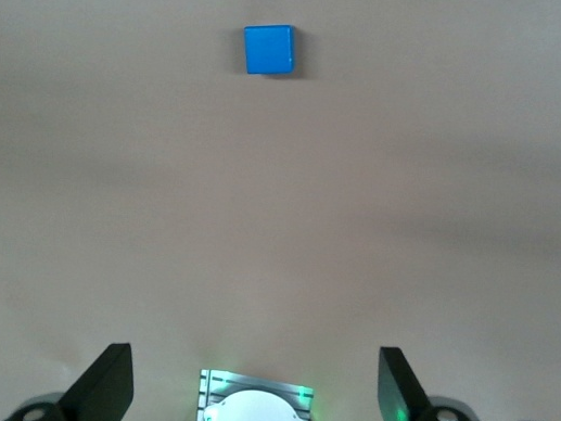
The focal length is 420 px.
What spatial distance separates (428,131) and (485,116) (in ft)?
0.226

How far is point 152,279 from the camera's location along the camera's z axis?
650 mm

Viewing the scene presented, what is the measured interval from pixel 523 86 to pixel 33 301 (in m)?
0.781

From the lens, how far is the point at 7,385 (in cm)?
78.4

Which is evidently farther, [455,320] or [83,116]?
[455,320]

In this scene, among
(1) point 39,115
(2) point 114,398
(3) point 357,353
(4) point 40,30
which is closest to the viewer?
(2) point 114,398

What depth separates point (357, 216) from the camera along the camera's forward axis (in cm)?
57.0

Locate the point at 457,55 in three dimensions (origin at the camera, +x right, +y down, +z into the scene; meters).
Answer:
(0.204, -0.178, 0.475)

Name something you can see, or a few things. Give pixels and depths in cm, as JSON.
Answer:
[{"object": "blue block", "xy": [269, 51], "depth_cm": 45.0}]

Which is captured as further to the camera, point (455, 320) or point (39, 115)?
point (455, 320)

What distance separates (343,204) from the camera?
56.5 centimetres

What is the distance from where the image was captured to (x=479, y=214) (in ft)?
1.802

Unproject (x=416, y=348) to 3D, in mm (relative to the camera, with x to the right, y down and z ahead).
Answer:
(211, 215, 649)

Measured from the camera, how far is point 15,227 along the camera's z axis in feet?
2.094

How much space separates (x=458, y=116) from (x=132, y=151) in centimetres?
42.1

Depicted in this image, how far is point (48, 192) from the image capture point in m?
0.608

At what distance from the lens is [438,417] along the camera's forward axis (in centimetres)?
10.6

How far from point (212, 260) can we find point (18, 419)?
52.3 centimetres
